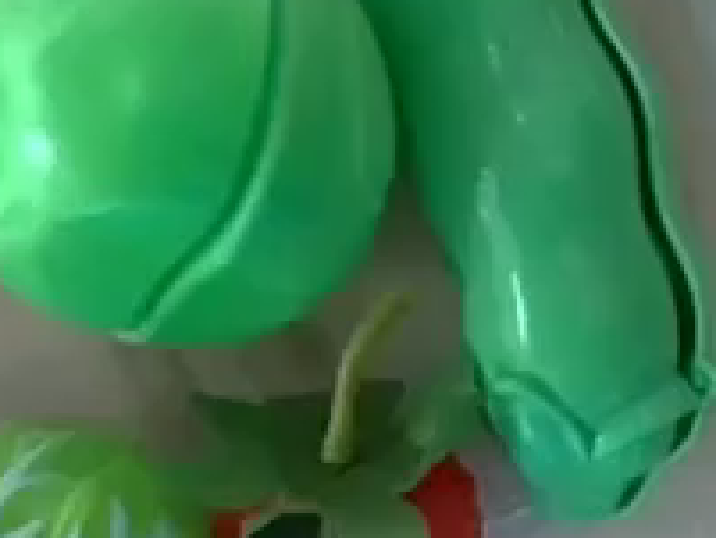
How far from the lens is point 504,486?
15.8cm

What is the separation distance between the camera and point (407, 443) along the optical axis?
0.141m

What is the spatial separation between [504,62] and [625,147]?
0.016 metres

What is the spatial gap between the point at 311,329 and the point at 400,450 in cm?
2.2

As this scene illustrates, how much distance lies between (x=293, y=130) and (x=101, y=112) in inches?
0.71

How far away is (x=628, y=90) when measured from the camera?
127 mm

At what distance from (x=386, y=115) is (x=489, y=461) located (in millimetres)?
56

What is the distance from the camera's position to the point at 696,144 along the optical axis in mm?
154

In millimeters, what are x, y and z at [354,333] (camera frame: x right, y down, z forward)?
(0, 8, 150)

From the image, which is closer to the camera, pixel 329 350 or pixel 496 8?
pixel 496 8

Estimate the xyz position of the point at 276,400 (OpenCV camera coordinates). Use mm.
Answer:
(-11, 18, 153)

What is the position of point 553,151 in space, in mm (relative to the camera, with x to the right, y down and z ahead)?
(21, -12, 120)

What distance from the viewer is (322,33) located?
11.6 centimetres

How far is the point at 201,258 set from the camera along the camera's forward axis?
117 mm

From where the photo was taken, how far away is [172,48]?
0.365 feet

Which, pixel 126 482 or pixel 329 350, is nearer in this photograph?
pixel 126 482

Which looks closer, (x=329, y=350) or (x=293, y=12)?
(x=293, y=12)

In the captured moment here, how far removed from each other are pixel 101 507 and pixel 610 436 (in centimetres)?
5.6

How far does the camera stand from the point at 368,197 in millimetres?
122

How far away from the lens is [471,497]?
14.2cm

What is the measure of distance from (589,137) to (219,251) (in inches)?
1.59
